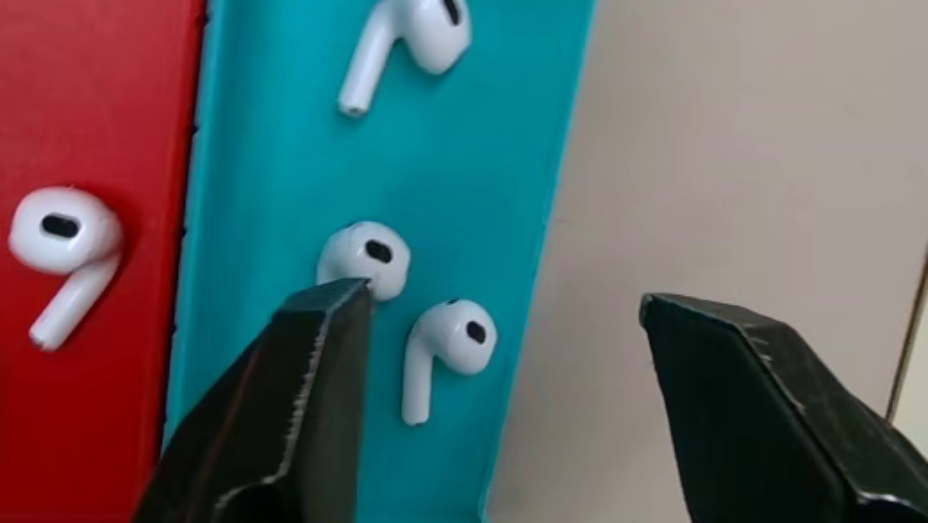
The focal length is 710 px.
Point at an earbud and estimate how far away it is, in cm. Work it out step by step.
Pixel: (65, 231)
Edges: (53, 187), (83, 318)
Size in pixels = √((83 − 53)² + (318 − 187)²) = 134 px
Physical size ≈ 2.4 cm
Depth = focal length × physical size / size in pixels = 710 × 2.4 / 134 = 12.7 cm
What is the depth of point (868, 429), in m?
0.07
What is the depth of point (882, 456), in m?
0.06
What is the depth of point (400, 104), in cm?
13.9
